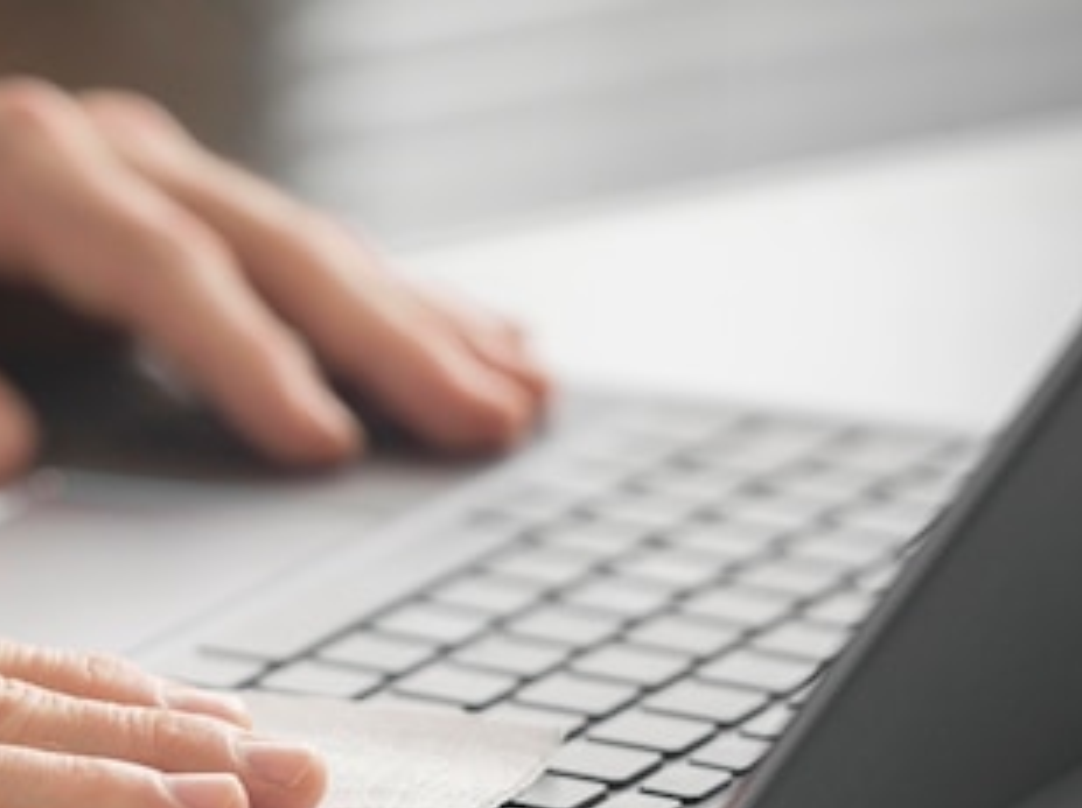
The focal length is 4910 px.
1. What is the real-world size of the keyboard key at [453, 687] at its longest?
1.9 cm.
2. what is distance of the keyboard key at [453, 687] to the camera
78.9 cm.
